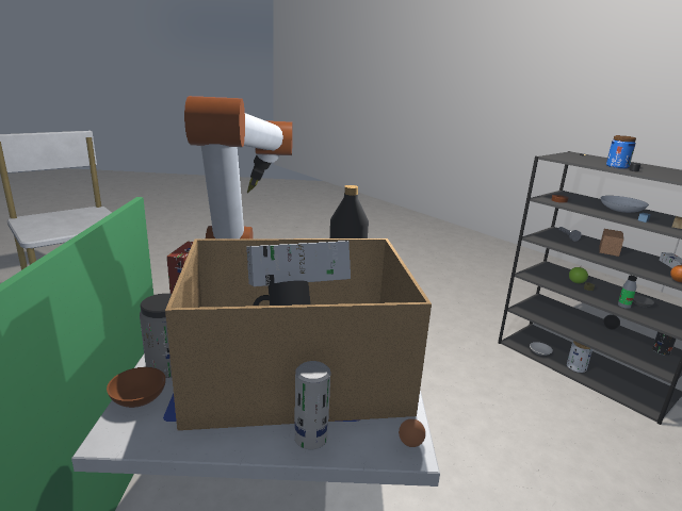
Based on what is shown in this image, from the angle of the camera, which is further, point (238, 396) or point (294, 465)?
point (238, 396)

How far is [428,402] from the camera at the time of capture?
1.876 meters

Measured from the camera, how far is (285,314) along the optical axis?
2.354 feet

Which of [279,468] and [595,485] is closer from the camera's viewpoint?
[279,468]

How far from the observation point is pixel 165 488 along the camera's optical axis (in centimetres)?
144.7

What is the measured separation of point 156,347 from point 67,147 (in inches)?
75.52

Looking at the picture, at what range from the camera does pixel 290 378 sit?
76.2 centimetres

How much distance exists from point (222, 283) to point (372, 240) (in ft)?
1.081

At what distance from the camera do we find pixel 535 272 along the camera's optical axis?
221.7 cm

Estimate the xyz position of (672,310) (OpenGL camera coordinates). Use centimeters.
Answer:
(133.4, -22.0, -191.5)

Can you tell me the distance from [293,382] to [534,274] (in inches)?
68.01

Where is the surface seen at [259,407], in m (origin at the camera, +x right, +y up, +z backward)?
(-0.132, -0.247, -0.774)

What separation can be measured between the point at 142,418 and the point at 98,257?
1.849ft

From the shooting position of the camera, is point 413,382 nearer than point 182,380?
No

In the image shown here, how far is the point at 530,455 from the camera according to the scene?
5.398ft

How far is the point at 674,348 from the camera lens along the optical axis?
198.5 cm

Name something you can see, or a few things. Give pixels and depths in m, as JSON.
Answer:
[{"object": "box", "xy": [298, 262], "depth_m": 0.898}, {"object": "bowl", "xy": [136, 386], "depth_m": 0.858}, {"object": "ball", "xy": [411, 432], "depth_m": 0.742}, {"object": "can", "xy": [311, 405], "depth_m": 0.709}]

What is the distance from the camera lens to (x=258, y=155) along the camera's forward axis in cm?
150.7
